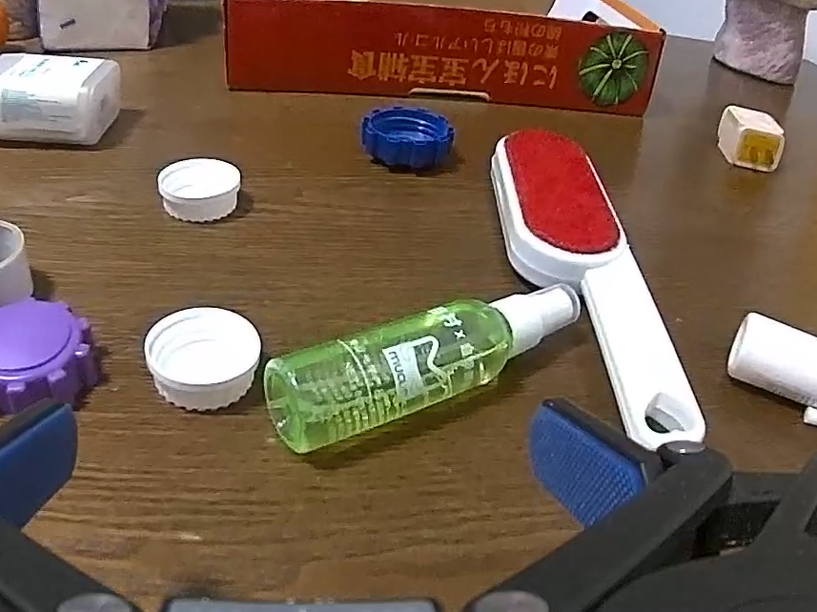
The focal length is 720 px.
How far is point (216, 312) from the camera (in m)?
0.266
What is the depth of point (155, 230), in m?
0.343
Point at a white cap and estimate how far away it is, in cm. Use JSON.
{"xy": [200, 353], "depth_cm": 24.7}
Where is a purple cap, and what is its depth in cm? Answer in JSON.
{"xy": [25, 353], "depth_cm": 23.7}
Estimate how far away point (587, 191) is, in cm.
33.6
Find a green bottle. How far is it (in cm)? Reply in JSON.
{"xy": [333, 392], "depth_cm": 21.8}
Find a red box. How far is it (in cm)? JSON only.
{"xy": [311, 22], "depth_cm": 47.9}
